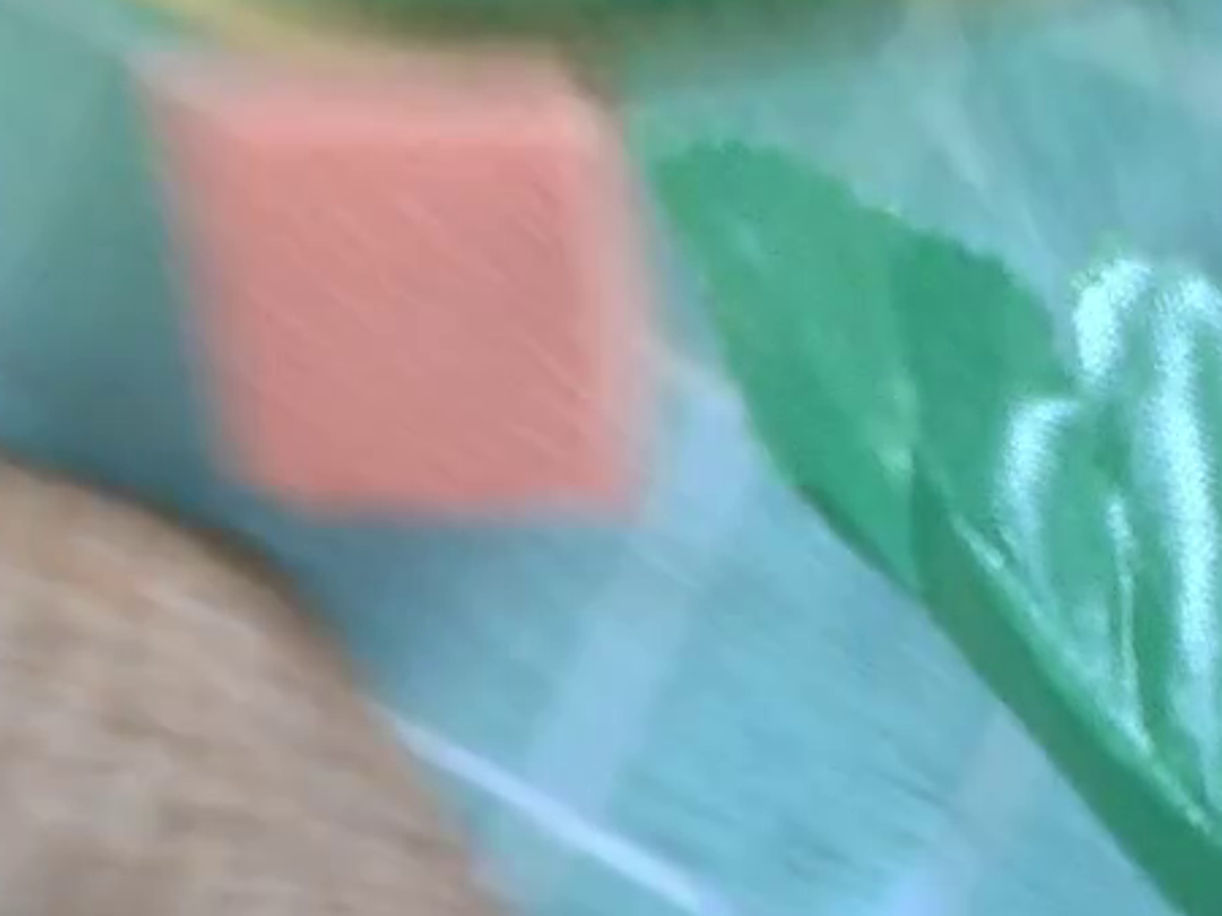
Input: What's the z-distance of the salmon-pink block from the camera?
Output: 205 mm.
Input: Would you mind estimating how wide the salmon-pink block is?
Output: 38 mm.
